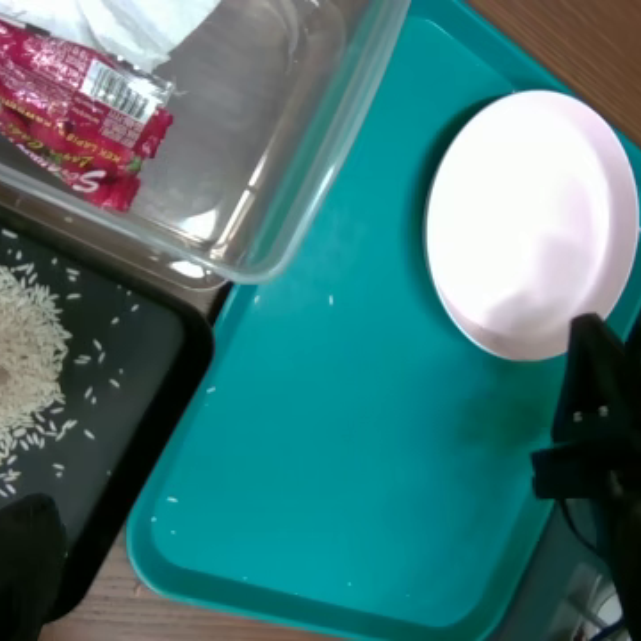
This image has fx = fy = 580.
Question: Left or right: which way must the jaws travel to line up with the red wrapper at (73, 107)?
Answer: left

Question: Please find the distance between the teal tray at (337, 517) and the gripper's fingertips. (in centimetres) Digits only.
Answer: 32.0

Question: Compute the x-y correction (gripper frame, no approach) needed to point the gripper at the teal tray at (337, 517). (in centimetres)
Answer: 0.4 to the left; 22.5 down

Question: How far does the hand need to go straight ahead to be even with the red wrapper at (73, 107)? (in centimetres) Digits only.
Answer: 21.6

